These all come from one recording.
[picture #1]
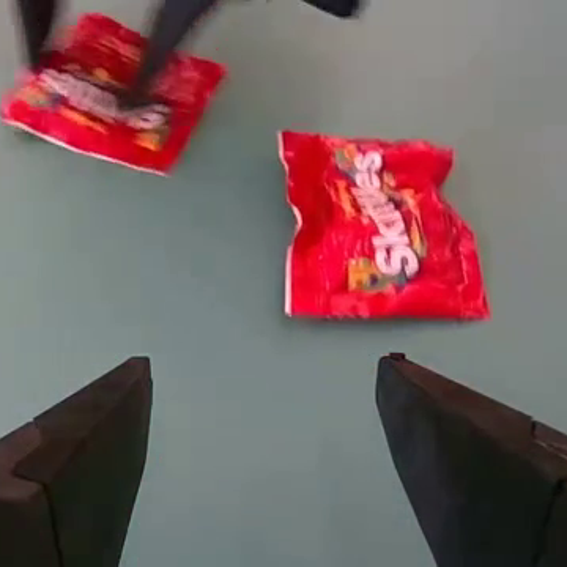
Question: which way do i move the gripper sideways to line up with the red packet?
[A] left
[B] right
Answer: [A] left

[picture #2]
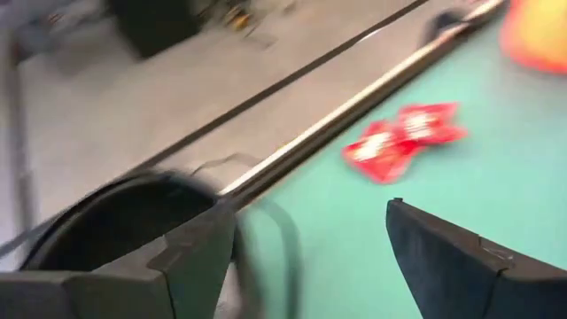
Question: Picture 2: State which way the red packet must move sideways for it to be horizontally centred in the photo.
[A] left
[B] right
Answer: [A] left

